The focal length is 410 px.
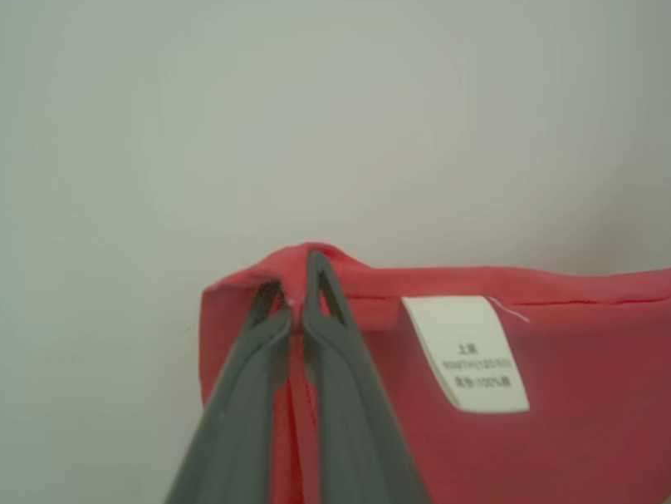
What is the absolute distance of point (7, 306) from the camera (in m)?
0.196

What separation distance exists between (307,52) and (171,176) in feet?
0.353

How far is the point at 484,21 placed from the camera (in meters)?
0.344

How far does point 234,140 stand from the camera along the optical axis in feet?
0.754

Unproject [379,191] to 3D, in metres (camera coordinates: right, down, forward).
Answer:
(0.037, -0.051, 0.343)

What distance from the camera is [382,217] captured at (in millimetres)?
340

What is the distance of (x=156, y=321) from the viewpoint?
0.239 metres

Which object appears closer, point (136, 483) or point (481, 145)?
point (136, 483)

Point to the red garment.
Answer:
(590, 371)

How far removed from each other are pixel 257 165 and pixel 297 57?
0.067 metres

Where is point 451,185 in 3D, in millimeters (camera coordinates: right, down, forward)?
(111, -65, 399)

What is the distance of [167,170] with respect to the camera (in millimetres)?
217

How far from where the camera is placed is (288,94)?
0.237 m

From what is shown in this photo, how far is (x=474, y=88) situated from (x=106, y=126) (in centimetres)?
30.6

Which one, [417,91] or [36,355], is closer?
[36,355]

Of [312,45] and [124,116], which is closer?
[124,116]

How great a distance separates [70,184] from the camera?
195 mm

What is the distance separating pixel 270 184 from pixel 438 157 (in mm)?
192
